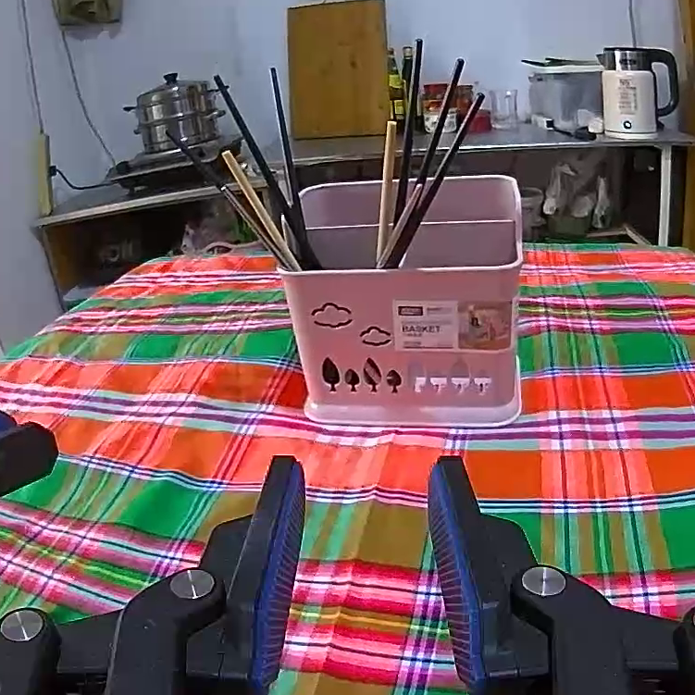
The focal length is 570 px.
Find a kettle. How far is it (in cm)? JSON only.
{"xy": [630, 88], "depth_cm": 121.7}
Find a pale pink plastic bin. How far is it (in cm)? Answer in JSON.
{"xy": [455, 289], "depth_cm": 32.5}
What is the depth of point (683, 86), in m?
1.298
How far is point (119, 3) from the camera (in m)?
1.584
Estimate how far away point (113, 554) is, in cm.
28.5
